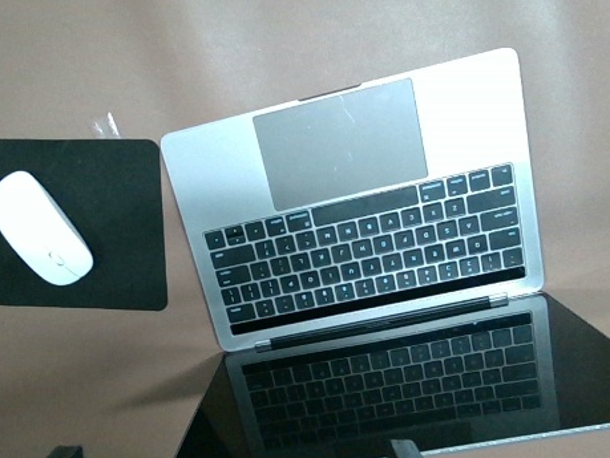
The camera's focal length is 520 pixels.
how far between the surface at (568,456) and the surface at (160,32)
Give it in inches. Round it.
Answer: 22 inches
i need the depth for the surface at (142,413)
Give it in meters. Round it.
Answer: The depth is 0.51 meters.
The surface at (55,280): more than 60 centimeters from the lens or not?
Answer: nope
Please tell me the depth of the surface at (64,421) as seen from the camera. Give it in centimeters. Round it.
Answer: Roughly 51 centimeters from the viewpoint.
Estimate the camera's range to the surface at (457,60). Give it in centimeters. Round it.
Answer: About 43 centimeters from the camera.
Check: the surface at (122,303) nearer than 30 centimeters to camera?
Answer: nope
